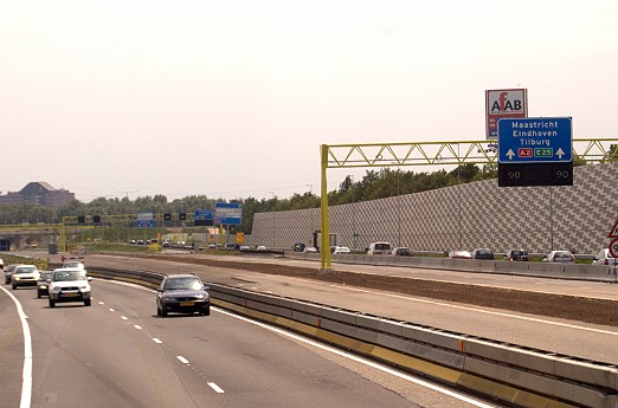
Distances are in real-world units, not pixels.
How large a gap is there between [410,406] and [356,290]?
38.0m

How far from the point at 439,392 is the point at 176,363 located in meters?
7.50

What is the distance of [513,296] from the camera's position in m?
44.0

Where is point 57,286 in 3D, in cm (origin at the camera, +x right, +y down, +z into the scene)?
(-1178, 388, 5032)

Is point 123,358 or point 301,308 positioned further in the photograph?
point 301,308

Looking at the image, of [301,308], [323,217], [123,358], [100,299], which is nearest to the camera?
[123,358]

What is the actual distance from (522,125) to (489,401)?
4540cm

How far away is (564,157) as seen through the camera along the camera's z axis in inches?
2393

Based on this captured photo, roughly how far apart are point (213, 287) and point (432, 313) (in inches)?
522

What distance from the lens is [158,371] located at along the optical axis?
21780 millimetres

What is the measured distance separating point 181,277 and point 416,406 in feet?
87.1

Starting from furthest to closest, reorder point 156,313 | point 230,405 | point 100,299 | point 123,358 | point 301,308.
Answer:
1. point 100,299
2. point 156,313
3. point 301,308
4. point 123,358
5. point 230,405

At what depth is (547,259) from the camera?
244ft

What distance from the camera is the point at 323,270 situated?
240 feet

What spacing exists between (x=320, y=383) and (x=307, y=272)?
181 ft

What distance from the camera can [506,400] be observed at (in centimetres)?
1624

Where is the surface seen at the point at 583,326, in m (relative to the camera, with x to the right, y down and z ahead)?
(7.53, 3.39, 29.88)

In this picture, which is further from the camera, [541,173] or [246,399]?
[541,173]

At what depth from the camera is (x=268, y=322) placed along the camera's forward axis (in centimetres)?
3576

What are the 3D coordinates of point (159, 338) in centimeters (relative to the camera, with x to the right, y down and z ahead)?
(-424, 383, 3049)

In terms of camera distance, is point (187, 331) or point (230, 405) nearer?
point (230, 405)

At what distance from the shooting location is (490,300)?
42.1 metres

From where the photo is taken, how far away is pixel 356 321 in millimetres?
25563
